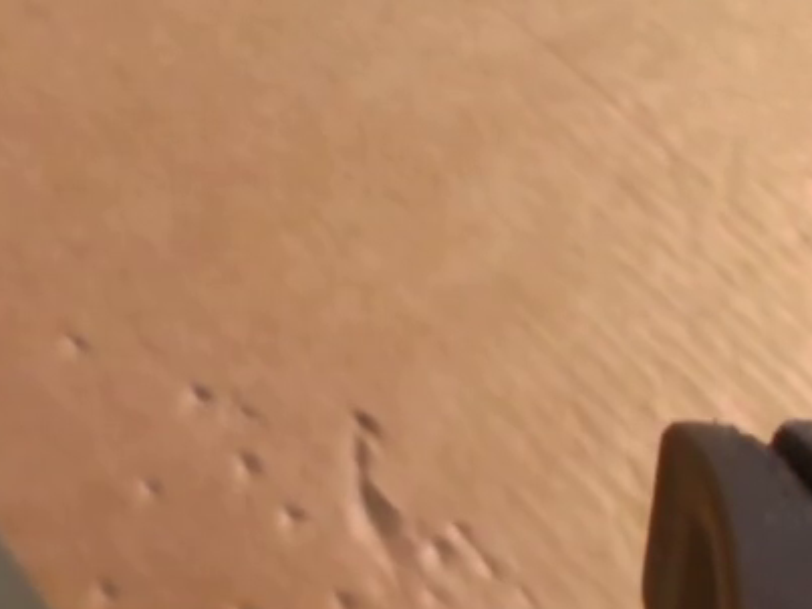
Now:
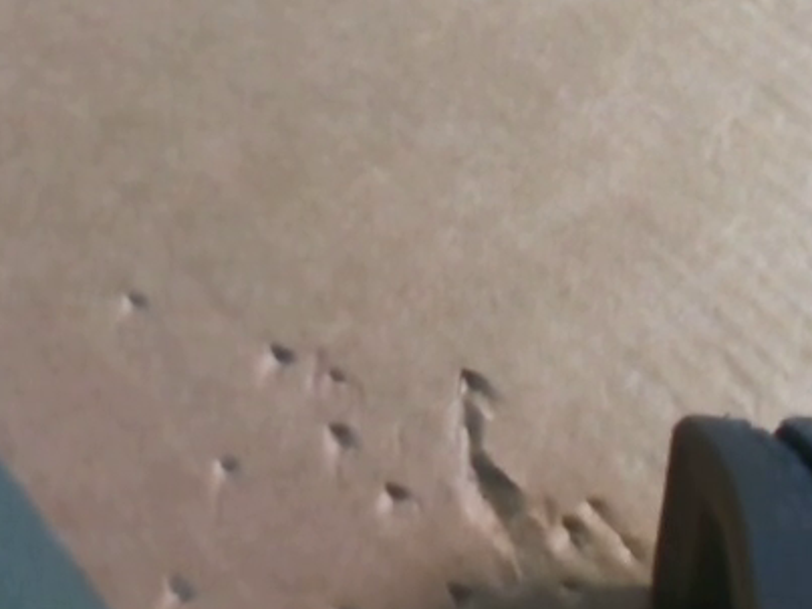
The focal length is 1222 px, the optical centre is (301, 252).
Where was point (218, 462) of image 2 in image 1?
[143, 483]
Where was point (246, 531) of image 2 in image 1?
[166, 542]
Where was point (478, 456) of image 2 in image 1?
[365, 485]
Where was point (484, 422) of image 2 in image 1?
[372, 456]
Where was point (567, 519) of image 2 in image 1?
[436, 539]
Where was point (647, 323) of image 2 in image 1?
[512, 377]
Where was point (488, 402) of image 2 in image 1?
[375, 439]
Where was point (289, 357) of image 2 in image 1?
[207, 396]
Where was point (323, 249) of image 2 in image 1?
[241, 304]
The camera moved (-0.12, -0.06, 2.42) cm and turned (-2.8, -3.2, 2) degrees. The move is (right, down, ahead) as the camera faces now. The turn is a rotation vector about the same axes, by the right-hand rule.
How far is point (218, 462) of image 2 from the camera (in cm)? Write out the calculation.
In image 1: (143, 483)
Lens distortion: small
With the camera's turn undone = (143, 483) rotated by (2.8, 3.2, -2) degrees = (220, 425)
Shift in y = 425 − 462 = -37 px
Pixels from centre = 425 − 252 = 173 px
Depth = (focal length × move down − pixels from centre × move ahead) ÷ shift = (1222 × (-0.06) − 173 × 2.42) ÷ (-37) = (-73.32 − 418.66) ÷ (-37) = -491.98 ÷ (-37) = 13.3 cm
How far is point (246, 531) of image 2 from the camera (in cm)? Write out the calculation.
In image 1: (166, 542)
Lens distortion: small
With the camera's turn undone = (166, 542) rotated by (2.8, 3.2, -2) degrees = (245, 482)
Shift in y = 482 − 531 = -49 px
Pixels from centre = 482 − 252 = 230 px
Depth = (focal length × move down − pixels from centre × move ahead) ÷ shift = (1222 × (-0.06) − 230 × 2.42) ÷ (-49) = (-73.32 − 556.6) ÷ (-49) = -629.92 ÷ (-49) = 12.9 cm
